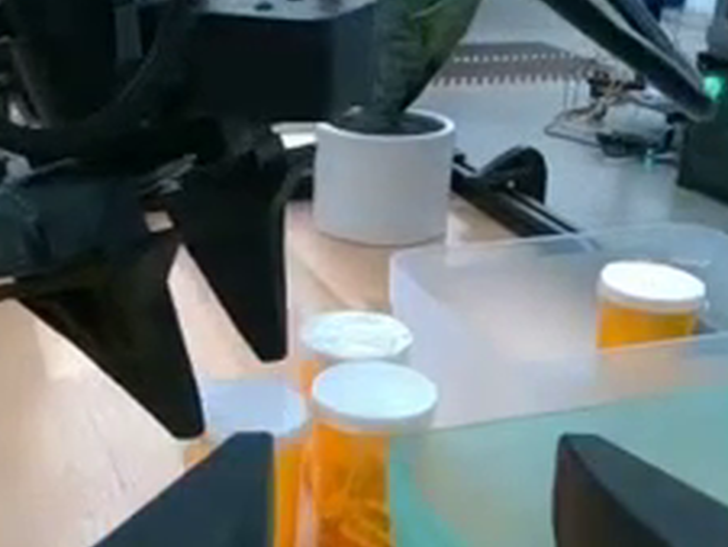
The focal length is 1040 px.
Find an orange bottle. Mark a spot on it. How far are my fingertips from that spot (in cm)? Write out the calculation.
Where the fingertips would meet: pixel (414, 498), depth ~ 10.9 cm
Orange bottle: pixel (655, 307), depth ~ 47.2 cm
Ahead = object depth - fingertip depth = 47.2 - 10.9 = 36.3 cm
Right of the fingertips ~ 14.5 cm
Down from the fingertips ~ -2.5 cm
Distance = sqrt(ahead**2 + right**2 + down**2) = sqrt(36.3**2 + 14.5**2 + (-2.5)**2) = 39.2 cm
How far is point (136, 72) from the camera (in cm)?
30.0
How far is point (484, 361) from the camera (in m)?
0.43
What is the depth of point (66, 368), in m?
0.55
